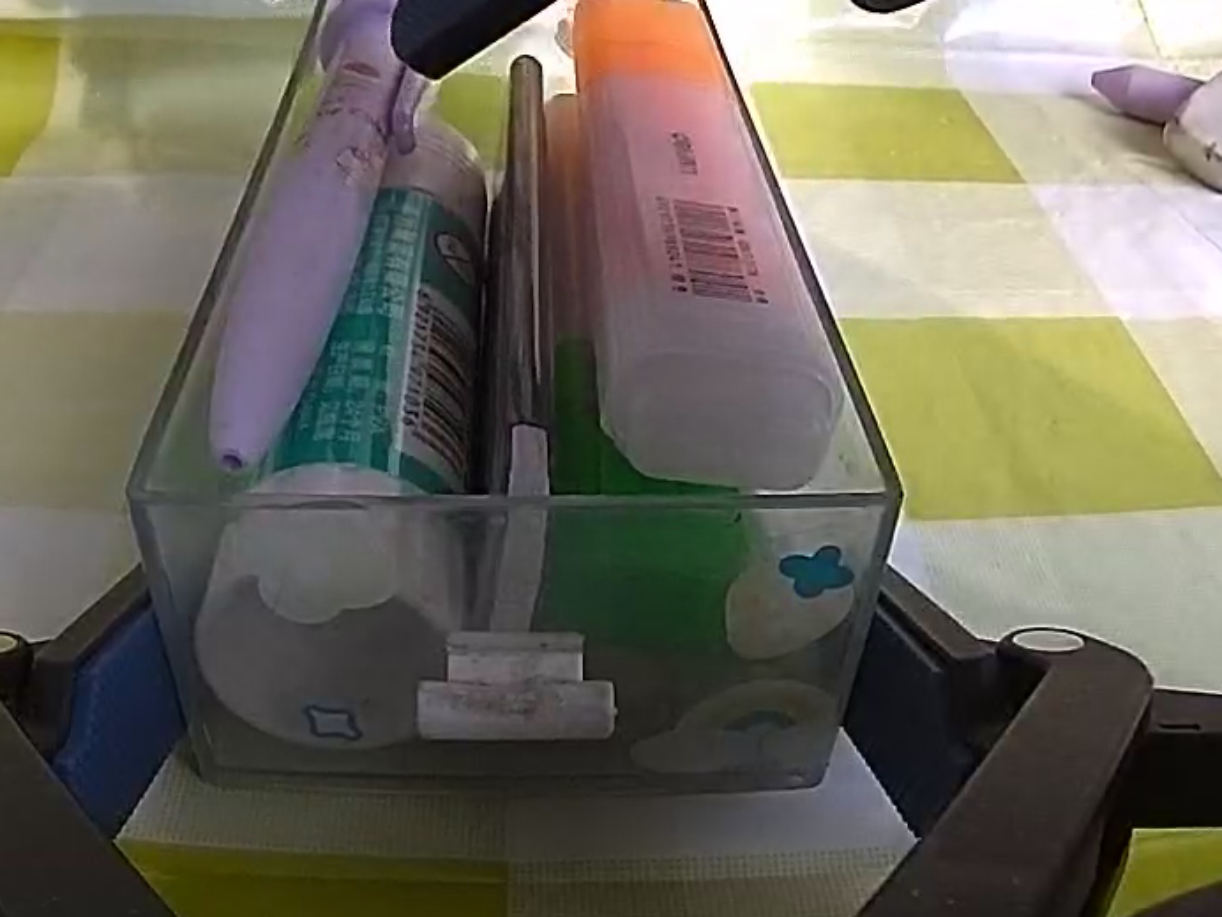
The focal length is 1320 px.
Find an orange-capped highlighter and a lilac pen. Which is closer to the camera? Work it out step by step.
Orange-capped highlighter: at (717, 380), depth ≈ 12.2 cm
Lilac pen: at (315, 212), depth ≈ 14.9 cm
Compare the depths: 12.2 < 14.9
Closer: orange-capped highlighter
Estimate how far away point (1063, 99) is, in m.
0.315
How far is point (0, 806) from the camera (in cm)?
7.3
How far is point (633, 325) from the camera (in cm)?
12.9
